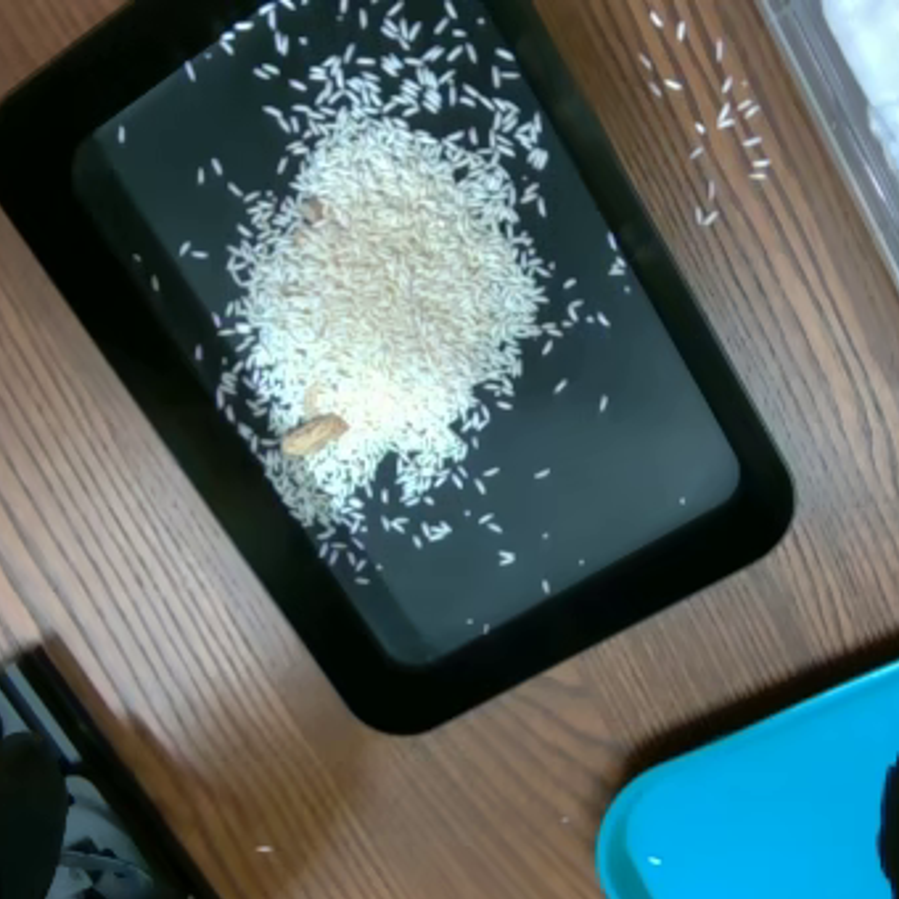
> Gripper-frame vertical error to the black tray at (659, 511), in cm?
You'd move 9.2 cm down.
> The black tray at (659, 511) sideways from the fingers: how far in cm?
I'd say 7.3 cm right.
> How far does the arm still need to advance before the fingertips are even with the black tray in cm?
Something like 23.5 cm.
